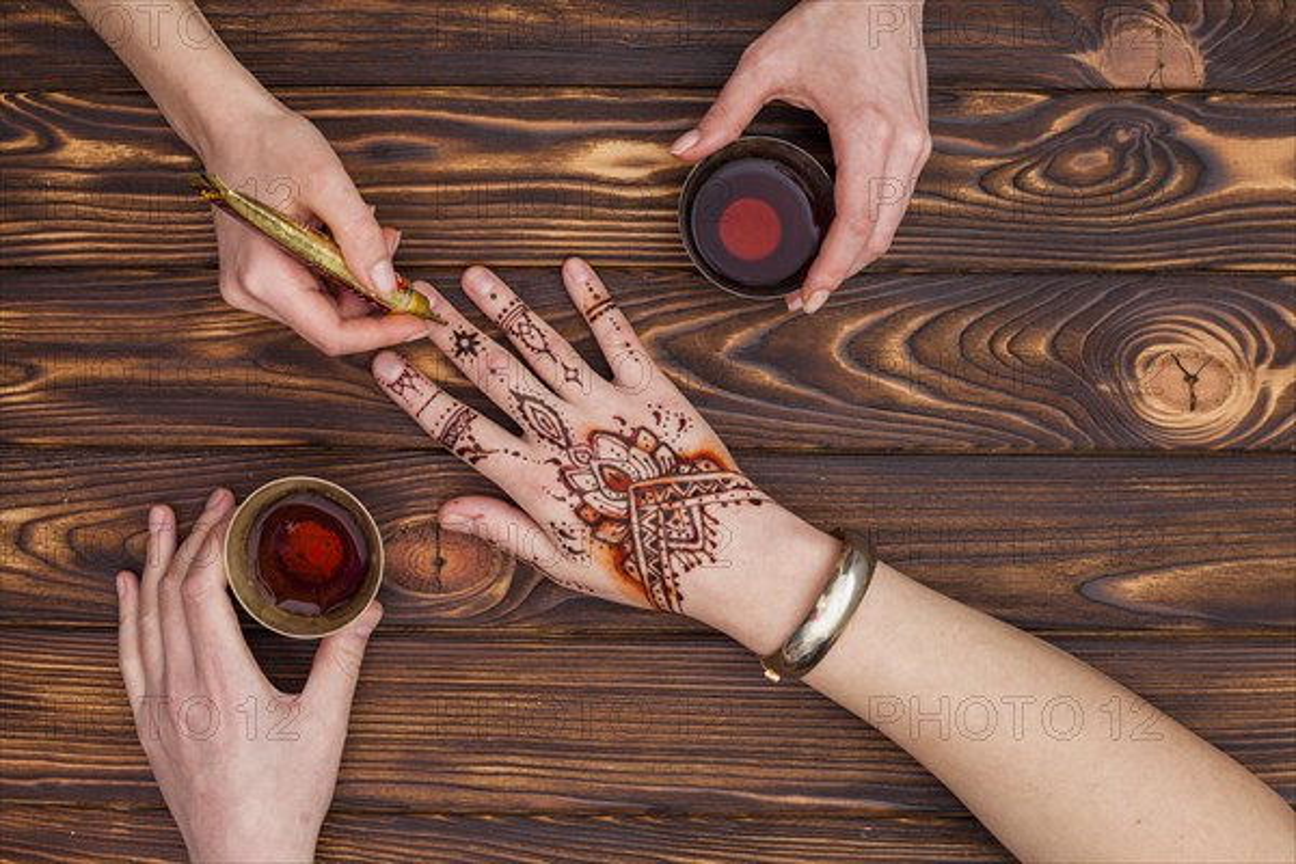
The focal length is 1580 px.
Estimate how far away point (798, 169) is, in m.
0.623
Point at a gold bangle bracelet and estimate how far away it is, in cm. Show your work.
Position in the image: (826, 612)
Edge pixels: (776, 683), (869, 543)
Apparent span = √((869 - 776)² + (683 - 543)²) = 168 px
Actual span ≈ 6.6 cm
Distance from the camera = focal length · actual span / apparent span = 1580 · 6.6 / 168 = 62.1 cm
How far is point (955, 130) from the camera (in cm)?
66.7
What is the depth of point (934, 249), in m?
0.666
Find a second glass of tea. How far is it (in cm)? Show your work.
Position in the image: (757, 217)
Edge pixels: (729, 290), (785, 141)
Apparent span = √((785 - 729)² + (290 - 141)²) = 159 px
Actual span ≈ 6.3 cm
Distance from the camera = focal length · actual span / apparent span = 1580 · 6.3 / 159 = 62.6 cm
